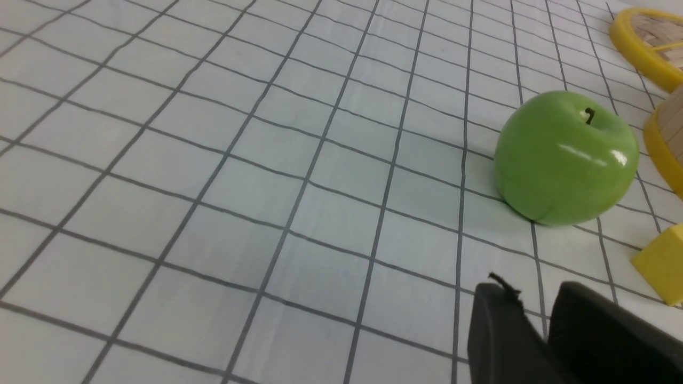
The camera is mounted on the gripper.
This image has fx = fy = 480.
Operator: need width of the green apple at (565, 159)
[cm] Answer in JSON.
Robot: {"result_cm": 8}
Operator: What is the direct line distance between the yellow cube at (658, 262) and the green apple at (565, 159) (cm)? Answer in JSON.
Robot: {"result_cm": 9}
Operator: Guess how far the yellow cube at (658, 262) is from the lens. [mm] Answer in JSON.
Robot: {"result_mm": 286}
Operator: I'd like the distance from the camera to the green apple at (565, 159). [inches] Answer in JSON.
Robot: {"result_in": 10}
